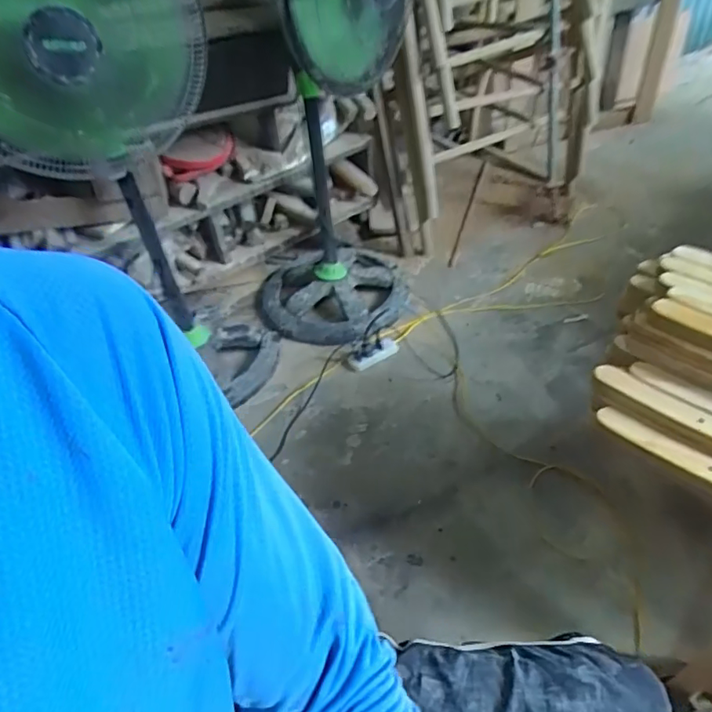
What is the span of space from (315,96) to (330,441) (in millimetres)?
845

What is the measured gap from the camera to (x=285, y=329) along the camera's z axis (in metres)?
1.632

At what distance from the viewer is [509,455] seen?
1.263 m

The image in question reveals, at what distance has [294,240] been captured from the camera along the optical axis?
1768 millimetres

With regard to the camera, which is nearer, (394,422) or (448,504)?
(448,504)

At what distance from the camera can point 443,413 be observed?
4.524ft

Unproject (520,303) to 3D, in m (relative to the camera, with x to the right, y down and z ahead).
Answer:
(0.512, -0.165, 1.675)

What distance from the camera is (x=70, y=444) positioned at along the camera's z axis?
179 millimetres

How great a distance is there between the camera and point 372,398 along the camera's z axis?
1.416 meters

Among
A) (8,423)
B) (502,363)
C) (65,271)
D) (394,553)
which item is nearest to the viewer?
(8,423)

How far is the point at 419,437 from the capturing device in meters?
1.334

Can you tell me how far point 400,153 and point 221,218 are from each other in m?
1.119

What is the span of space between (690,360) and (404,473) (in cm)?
68.6

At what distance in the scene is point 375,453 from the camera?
1.315 meters

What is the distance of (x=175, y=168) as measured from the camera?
1480 mm

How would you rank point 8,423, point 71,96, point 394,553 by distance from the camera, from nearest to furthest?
point 8,423, point 71,96, point 394,553

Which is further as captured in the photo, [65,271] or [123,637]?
[65,271]

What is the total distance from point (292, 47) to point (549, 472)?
1088mm

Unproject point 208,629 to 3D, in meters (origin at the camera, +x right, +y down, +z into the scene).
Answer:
(-0.058, 0.108, 0.212)

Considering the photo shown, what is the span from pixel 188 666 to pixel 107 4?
1266 mm

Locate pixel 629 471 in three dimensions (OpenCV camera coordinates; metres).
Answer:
(0.584, 0.247, 1.149)

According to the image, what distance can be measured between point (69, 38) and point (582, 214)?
174.8 cm

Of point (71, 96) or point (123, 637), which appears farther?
point (71, 96)
